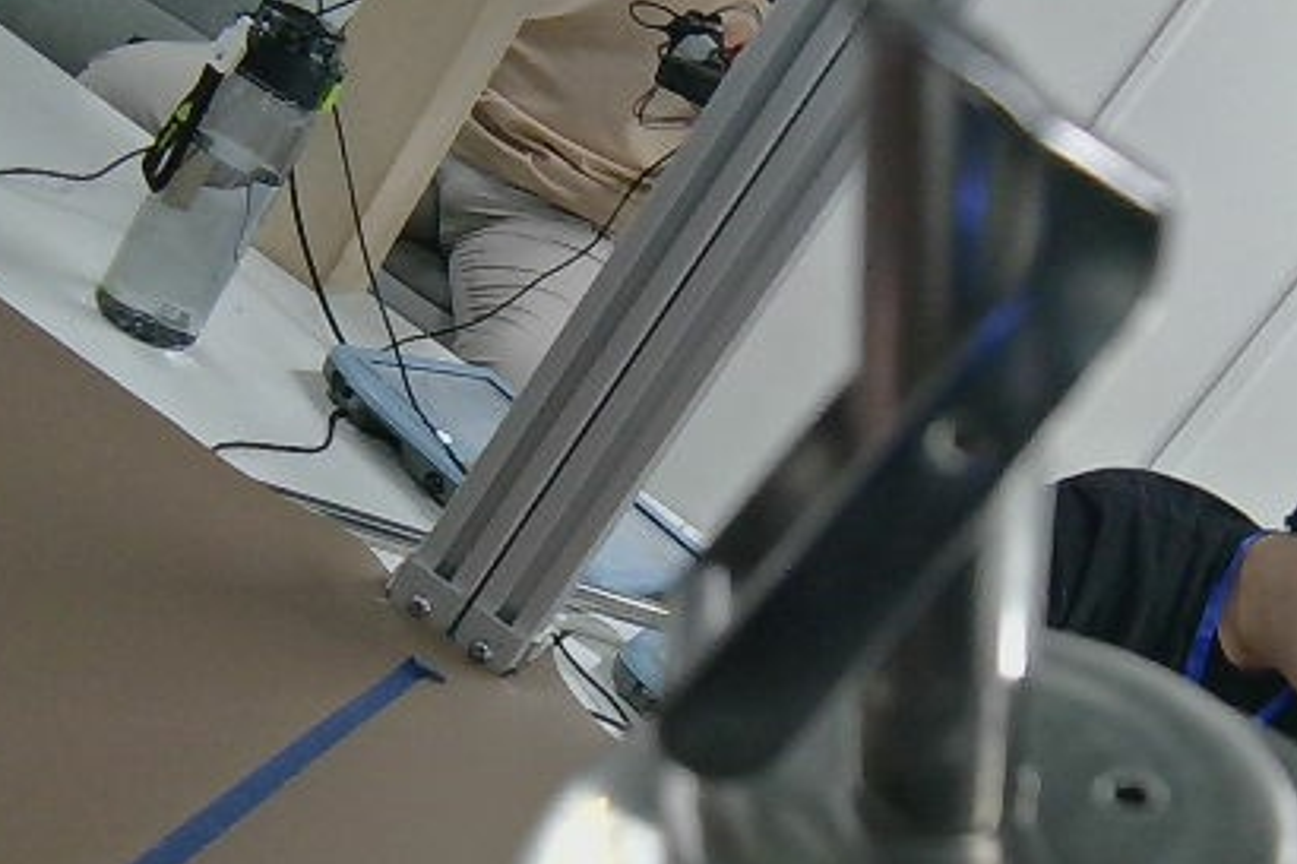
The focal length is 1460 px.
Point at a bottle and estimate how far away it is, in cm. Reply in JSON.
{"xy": [219, 159], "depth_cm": 93.5}
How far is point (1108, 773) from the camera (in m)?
0.15
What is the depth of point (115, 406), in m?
0.64
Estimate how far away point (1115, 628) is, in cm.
130.5
